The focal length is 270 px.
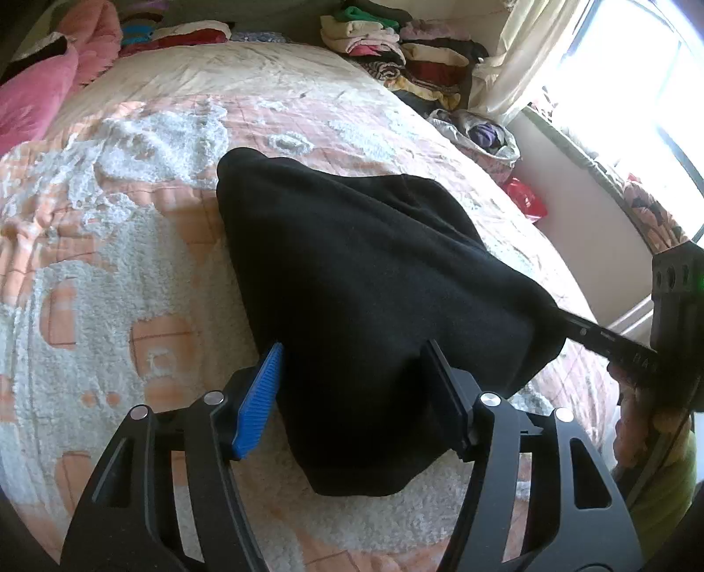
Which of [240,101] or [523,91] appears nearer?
[240,101]

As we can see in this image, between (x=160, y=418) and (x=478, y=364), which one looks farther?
(x=478, y=364)

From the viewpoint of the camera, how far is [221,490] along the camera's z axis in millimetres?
40

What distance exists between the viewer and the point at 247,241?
150 mm

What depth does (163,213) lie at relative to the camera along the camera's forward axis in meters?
0.19

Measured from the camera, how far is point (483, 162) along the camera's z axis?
3.901ft

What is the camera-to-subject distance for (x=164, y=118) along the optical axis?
0.28 metres

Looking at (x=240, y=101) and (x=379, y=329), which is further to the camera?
(x=240, y=101)

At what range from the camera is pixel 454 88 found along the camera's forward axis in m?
1.34

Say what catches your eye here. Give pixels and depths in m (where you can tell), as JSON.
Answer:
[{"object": "small black garment", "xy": [365, 282], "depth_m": 0.136}, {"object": "window", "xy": [639, 88]}]

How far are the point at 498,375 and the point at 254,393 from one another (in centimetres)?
12.6

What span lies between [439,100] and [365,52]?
554 millimetres

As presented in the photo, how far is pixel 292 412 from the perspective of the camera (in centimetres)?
11.1

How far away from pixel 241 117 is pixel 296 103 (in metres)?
0.15

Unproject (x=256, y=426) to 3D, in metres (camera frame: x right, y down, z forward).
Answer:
(-0.031, 0.047, 0.075)

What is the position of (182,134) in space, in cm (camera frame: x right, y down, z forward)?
(-21.9, -18.9, 26.4)

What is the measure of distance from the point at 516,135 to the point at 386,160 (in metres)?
1.58

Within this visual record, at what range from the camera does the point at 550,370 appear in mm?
216
